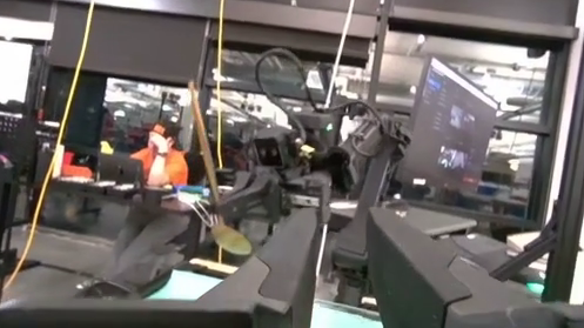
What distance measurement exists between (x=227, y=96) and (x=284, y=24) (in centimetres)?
87.8

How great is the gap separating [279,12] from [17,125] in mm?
2096

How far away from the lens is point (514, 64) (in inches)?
130.53

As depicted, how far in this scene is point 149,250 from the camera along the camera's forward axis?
2613mm

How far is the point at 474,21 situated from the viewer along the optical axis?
3.094 metres

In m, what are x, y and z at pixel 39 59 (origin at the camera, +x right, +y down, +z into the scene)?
(-2.324, -0.964, 3.529)

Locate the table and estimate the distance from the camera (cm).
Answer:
(186, 286), 75.1 cm

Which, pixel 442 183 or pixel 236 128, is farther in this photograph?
pixel 236 128

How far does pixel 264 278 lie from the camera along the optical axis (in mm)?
65

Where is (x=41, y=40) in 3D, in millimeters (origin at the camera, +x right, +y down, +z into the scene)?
(-2283, -1127, 3493)

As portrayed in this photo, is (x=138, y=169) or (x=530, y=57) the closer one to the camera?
(x=138, y=169)

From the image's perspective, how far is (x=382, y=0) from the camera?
315.5 centimetres

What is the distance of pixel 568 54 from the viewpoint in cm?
314.5

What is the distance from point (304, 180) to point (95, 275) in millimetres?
2967

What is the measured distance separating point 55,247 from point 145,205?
1.791m

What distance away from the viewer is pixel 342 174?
0.567 m

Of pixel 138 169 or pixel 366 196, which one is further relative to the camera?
pixel 138 169

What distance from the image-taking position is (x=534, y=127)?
10.791 feet
